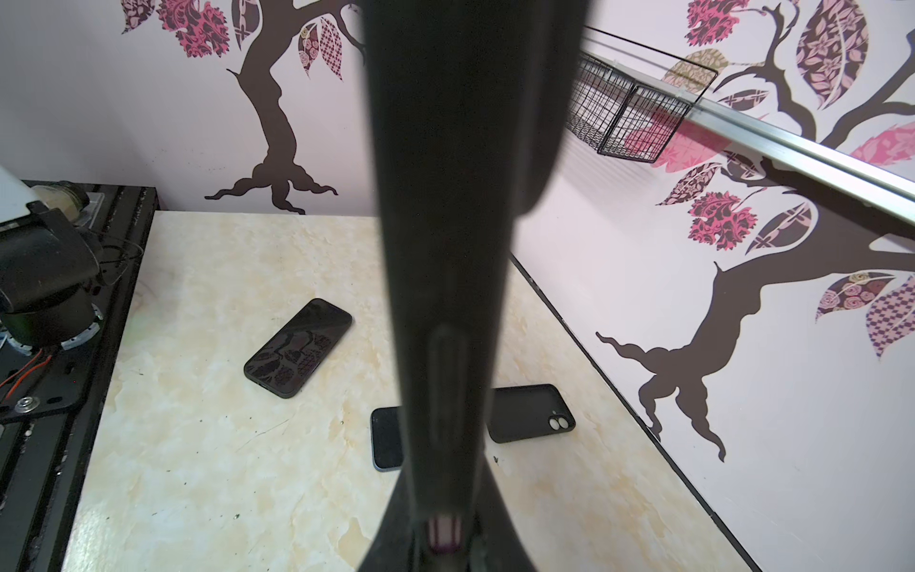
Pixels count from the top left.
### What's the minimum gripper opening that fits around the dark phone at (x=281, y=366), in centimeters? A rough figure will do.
Width-wise, the dark phone at (x=281, y=366) comes in at 7 cm.

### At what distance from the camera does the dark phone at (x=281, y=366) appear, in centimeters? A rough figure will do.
The photo places the dark phone at (x=281, y=366) at a depth of 42 cm.

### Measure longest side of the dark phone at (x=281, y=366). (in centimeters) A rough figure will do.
The overall length of the dark phone at (x=281, y=366) works out to 15 cm.

